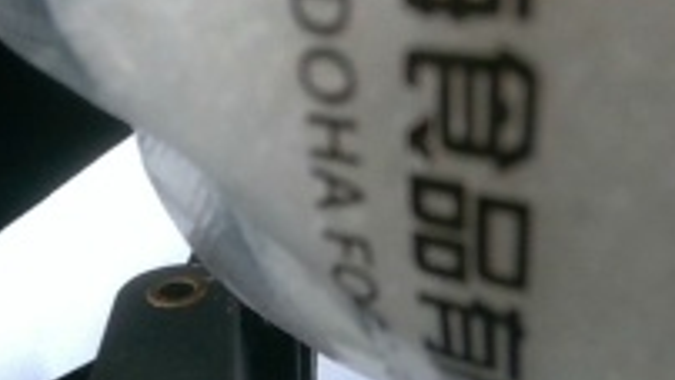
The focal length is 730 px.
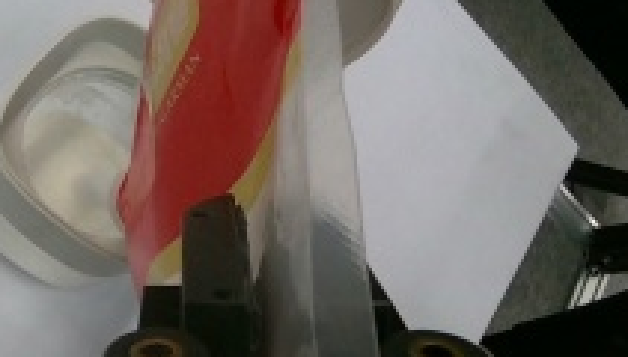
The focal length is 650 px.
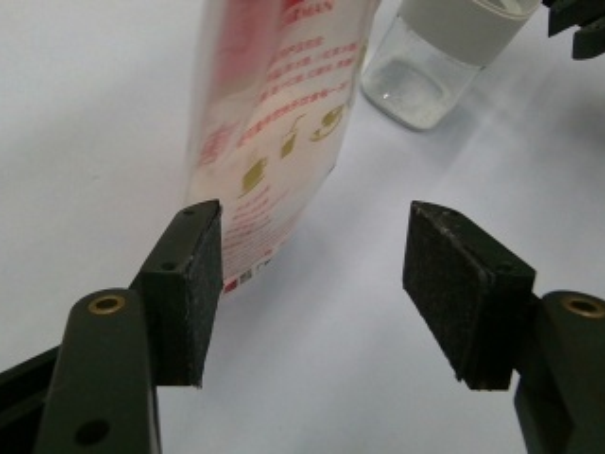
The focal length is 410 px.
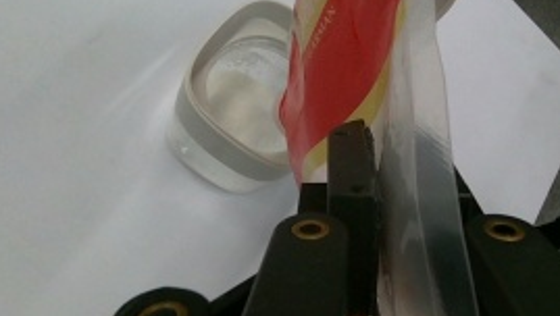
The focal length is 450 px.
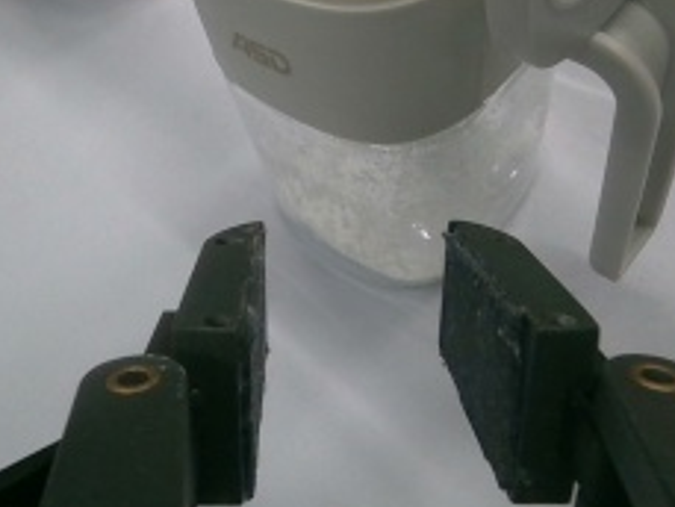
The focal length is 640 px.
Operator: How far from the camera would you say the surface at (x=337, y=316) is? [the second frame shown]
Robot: approximately 0.077 metres
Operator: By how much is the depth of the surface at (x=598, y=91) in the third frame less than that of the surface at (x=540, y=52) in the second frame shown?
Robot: 1.048 metres
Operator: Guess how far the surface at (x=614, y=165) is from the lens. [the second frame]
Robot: approximately 1.547 metres
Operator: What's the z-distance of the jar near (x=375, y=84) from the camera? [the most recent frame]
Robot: approximately 0.120 metres
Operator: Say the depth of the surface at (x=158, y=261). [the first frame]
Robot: approximately 0.340 metres
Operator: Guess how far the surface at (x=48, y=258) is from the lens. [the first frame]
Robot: approximately 0.381 metres
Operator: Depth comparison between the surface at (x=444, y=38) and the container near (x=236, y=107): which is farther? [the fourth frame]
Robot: the surface at (x=444, y=38)
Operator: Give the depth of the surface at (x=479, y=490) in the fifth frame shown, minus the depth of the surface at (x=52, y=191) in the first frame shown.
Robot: -0.272 metres
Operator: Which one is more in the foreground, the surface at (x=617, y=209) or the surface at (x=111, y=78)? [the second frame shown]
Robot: the surface at (x=111, y=78)
